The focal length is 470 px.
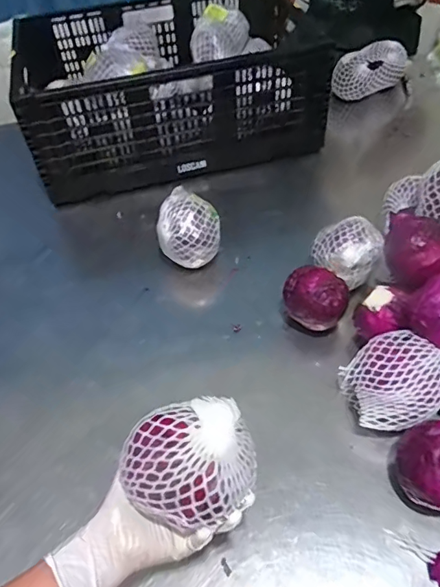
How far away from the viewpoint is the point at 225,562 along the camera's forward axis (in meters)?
0.518

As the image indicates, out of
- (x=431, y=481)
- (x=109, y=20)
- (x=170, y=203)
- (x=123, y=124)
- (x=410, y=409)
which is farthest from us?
(x=109, y=20)

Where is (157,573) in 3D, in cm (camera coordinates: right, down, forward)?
(-7.0, 31.5, 52.1)

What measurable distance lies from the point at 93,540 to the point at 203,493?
0.400 ft

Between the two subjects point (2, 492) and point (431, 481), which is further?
point (2, 492)

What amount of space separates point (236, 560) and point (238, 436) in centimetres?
20.6

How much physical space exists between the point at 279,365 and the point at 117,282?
1.094ft

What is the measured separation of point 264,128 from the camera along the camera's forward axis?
0.956 metres

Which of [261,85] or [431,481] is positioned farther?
[261,85]

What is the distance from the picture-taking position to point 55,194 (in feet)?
3.027

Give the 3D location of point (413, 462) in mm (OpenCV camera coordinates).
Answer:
(215, 188, 514)

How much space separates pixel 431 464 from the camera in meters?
0.491

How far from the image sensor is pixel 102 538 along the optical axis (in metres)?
0.422

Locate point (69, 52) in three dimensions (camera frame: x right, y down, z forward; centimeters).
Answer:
(-32.9, -52.5, 104.7)

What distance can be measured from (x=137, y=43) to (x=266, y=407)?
75.8cm

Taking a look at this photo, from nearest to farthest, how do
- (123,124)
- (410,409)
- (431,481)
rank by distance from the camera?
(431,481) → (410,409) → (123,124)

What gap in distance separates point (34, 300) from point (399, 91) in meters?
0.964

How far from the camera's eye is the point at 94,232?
922mm

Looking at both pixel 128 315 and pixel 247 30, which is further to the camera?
pixel 247 30

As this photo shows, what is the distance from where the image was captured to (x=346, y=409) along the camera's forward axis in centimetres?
64.2

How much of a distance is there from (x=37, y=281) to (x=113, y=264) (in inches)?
5.31

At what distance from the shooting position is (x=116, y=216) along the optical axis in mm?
935

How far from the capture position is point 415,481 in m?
0.508
